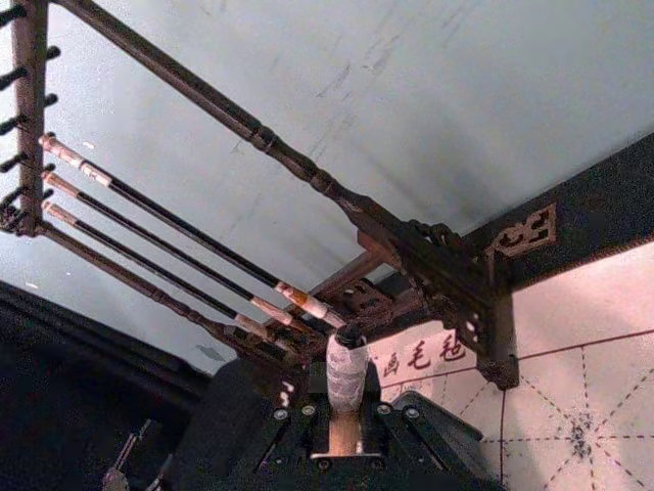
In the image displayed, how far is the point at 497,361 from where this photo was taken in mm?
239

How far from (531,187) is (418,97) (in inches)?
4.77

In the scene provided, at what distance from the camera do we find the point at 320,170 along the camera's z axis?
0.758 feet

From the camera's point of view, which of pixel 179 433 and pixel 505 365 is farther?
pixel 179 433

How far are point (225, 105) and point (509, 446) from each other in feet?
0.799

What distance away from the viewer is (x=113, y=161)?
1.507 feet

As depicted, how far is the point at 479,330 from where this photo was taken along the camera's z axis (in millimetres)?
251

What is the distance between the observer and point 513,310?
27.5 centimetres

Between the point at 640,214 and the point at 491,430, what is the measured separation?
0.155 m

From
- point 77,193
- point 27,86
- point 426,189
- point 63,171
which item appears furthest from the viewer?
point 63,171

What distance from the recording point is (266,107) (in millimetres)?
343

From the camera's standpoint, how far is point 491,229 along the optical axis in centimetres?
35.3

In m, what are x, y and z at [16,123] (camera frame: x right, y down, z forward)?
(-0.197, -0.079, 0.255)

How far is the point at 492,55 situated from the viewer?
0.259 metres

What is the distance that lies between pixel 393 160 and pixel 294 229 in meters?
0.161

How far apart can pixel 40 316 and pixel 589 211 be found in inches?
41.20

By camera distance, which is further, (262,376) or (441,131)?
(262,376)

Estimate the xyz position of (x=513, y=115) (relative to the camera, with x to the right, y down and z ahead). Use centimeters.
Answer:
(13.5, -9.3, 28.5)

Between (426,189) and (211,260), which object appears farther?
(211,260)

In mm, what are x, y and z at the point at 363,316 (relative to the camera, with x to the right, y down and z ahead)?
(31, 56, 322)

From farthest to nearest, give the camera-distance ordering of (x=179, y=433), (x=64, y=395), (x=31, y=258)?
(x=179, y=433)
(x=64, y=395)
(x=31, y=258)

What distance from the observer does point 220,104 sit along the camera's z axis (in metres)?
0.211

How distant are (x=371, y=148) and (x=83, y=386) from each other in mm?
877
